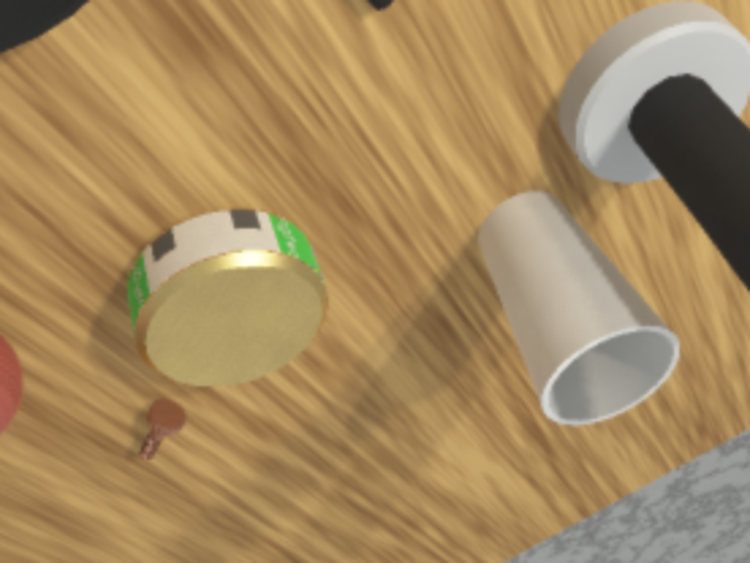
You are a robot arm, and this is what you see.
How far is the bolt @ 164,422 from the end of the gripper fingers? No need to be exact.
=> 0.39 metres
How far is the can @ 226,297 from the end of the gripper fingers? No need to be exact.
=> 0.30 metres
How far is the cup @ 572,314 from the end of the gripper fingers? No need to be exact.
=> 0.31 metres
